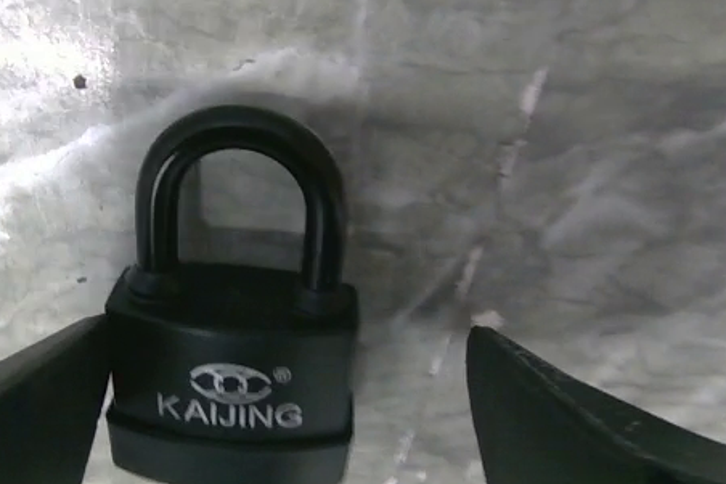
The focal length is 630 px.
Please indicate whether the shackle near (228, 127) is to the right or left of the gripper jaws in the image.
A. left
B. right
A
Seen in this image, does the black padlock near (232, 354) lie right or left of the gripper?
A. left
B. right
A
Is the shackle near (228, 127) located up or down from the black padlock near (232, 354), as seen in the picture?
A. down
B. up
B
